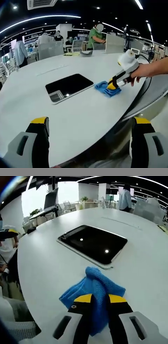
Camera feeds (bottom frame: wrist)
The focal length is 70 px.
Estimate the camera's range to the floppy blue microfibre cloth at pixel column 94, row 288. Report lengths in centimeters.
I'd say 11.6 centimeters.

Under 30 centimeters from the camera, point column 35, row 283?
yes

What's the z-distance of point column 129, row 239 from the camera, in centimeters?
24.0 centimeters from the camera.

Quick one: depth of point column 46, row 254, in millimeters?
I'd estimate 227 millimeters.

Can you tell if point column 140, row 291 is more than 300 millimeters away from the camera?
no

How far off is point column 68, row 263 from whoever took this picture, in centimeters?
It's 18.7 centimeters away.

